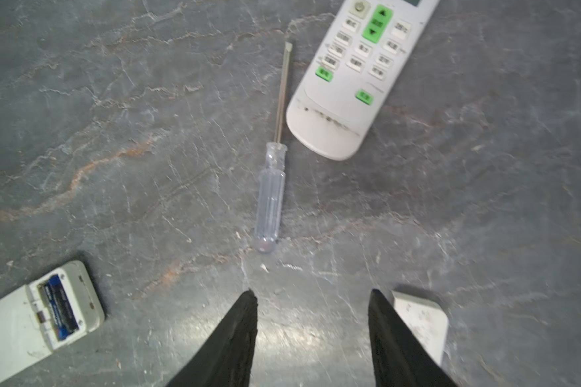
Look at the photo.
Prompt: If the white remote control at pixel (380, 21) had to be moved to sit on the centre marker, should it go right or left? Format: JSON
Response: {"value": "left"}

Prompt: Suppose you trimmed away the right half of the picture. Would most of the white remote control at pixel (380, 21) remain? Format: JSON
Response: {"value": "no"}

Prompt: With y growing downward, would a filter keeping objects whose y is greater than the y of the screwdriver at pixel (272, 174) keep the white remote control at pixel (380, 21)? Format: JSON
Response: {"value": "no"}

